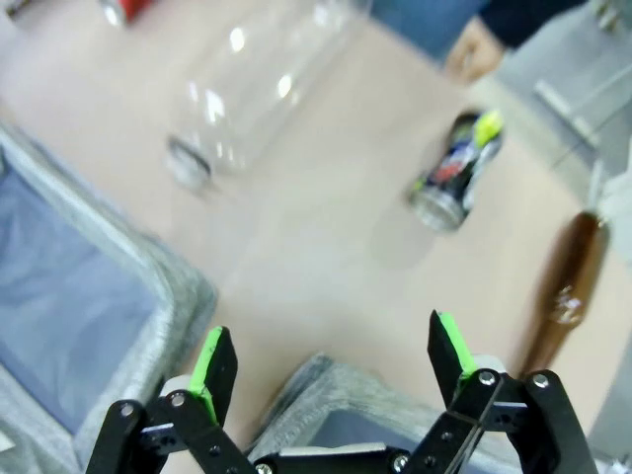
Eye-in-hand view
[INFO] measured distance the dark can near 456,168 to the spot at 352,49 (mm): 181
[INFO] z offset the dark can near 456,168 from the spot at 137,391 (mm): 104
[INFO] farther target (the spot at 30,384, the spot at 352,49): spot at 352,49
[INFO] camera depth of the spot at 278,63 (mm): 352
